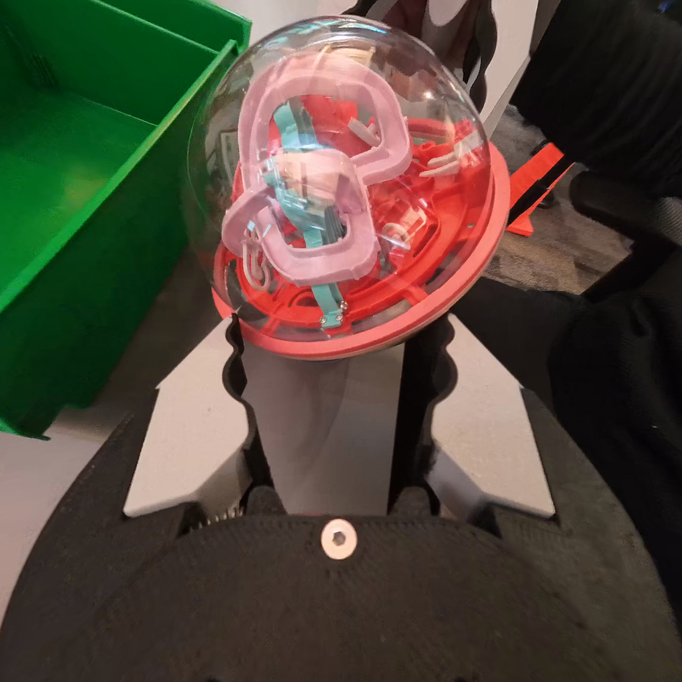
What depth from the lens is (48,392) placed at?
5.27 inches

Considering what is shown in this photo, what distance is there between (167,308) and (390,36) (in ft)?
0.663

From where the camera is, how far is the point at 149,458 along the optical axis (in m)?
0.067

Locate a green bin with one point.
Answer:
[92, 184]

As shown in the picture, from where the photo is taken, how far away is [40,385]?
0.127 meters

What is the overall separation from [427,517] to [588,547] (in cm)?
2.9

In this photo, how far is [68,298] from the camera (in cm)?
12.3

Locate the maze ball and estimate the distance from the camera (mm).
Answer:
(343,192), 92 mm

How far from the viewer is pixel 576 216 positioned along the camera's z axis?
1.829 metres

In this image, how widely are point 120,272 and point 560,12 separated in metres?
0.382

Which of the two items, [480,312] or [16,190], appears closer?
[16,190]

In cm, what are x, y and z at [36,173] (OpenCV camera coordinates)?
(-24.0, -13.2, 22.6)

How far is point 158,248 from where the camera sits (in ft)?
0.618

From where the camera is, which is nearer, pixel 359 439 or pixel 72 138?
pixel 359 439

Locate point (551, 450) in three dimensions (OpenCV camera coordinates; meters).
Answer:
(0.050, 0.026, 0.068)

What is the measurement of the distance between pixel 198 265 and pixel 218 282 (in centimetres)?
13.4

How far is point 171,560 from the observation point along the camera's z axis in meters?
0.047

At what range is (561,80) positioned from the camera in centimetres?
26.3
